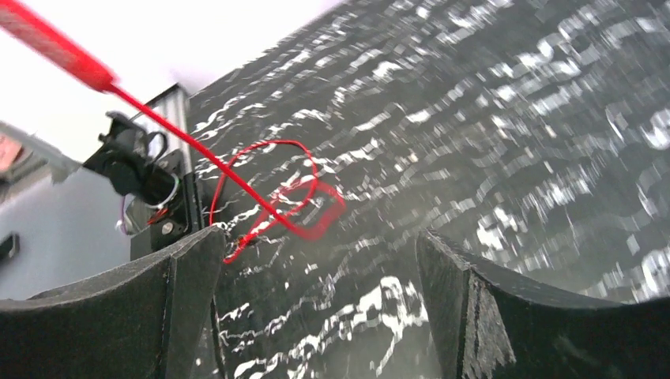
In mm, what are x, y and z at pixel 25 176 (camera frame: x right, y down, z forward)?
(-758, -41, 828)

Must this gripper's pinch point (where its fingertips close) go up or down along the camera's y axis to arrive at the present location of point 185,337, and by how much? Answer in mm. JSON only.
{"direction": "down", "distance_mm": 29}

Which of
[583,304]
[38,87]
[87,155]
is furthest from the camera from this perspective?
[87,155]

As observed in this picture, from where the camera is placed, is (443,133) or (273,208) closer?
(443,133)

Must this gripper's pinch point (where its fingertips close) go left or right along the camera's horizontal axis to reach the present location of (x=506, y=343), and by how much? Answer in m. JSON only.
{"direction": "right", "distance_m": 0.044}

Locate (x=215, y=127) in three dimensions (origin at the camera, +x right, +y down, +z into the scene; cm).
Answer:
(-22.2, -12.1, 63.1)

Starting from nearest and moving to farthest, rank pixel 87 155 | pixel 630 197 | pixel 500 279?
pixel 500 279 → pixel 630 197 → pixel 87 155

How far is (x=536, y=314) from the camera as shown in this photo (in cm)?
6.2

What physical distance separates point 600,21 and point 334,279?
46.7cm

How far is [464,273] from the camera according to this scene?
3.73 inches

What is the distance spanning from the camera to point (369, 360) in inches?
12.81

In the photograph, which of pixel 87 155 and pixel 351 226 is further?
pixel 87 155

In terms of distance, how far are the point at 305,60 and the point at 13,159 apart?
2.509ft

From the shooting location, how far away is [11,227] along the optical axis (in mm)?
723

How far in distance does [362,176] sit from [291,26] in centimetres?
45.3

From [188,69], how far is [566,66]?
0.701m

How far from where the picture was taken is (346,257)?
393mm

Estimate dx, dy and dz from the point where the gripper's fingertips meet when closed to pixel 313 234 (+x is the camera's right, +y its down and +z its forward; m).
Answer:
(-0.020, 0.033, 0.277)

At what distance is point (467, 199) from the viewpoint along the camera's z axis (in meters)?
0.374

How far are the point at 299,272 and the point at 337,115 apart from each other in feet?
0.810

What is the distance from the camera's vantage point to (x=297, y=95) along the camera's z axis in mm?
587

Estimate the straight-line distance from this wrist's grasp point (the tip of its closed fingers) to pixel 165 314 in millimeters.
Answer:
68

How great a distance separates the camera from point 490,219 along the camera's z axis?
35.3 centimetres

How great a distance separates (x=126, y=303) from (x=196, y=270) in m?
0.040

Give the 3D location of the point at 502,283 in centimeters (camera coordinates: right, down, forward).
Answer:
(4.1, 2.2, 8.4)

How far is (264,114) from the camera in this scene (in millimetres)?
593
